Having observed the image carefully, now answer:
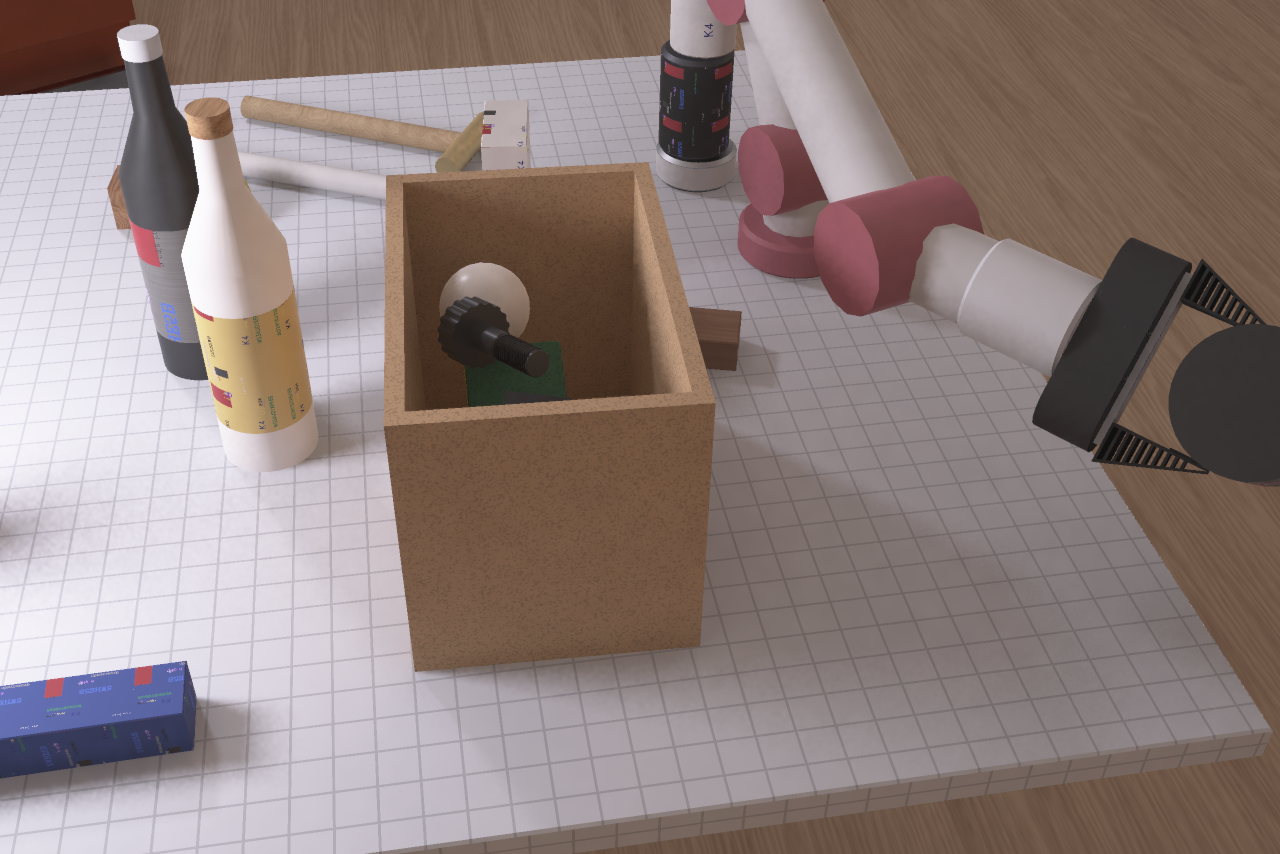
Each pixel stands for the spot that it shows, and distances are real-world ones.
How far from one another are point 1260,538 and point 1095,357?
4.054 feet

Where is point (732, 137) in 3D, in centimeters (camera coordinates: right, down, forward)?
(10.3, -32.3, 159.0)

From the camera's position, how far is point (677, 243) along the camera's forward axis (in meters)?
1.418

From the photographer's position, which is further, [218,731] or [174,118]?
[174,118]

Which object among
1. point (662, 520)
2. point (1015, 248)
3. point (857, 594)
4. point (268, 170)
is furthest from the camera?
point (268, 170)

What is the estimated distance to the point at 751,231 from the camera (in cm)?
137.1

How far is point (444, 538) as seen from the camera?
2.982ft

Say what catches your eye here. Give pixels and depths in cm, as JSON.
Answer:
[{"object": "bottle", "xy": [160, 197], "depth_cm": 111.9}, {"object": "hammer", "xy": [374, 129], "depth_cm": 155.1}]

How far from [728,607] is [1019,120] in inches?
88.04

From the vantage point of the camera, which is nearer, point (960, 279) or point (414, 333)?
point (960, 279)

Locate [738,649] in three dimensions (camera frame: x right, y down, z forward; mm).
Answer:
(70, 157, 1006)

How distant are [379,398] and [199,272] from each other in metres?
0.230

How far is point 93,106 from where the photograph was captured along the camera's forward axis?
162.3cm

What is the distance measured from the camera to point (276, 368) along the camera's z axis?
1.087 metres

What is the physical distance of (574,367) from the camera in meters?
1.197

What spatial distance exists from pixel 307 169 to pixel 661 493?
2.411 feet

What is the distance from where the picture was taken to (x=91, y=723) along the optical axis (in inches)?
35.37

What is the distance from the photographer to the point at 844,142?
42.62 inches
